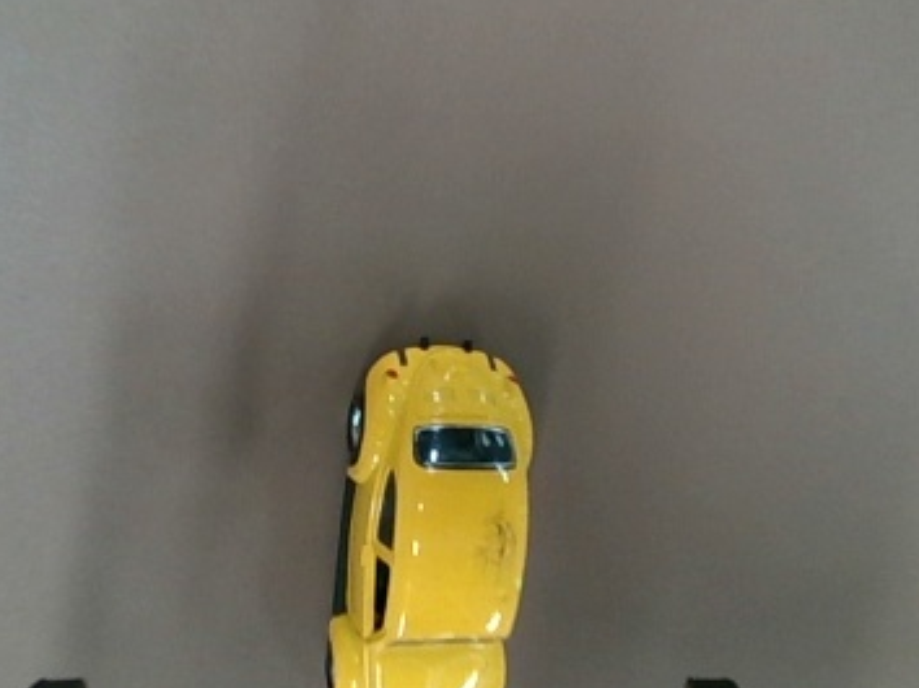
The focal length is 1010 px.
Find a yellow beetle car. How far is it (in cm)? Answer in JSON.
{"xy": [429, 533], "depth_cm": 23.7}
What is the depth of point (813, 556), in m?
0.319
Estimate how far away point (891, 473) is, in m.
0.324
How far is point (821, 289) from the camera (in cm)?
30.5
